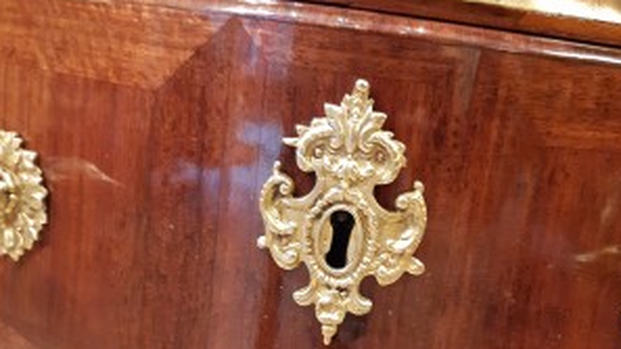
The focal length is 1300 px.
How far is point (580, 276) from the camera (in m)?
0.54
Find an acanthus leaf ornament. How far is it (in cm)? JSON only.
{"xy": [343, 212], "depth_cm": 51.2}
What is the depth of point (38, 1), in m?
0.56
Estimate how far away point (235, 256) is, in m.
0.53
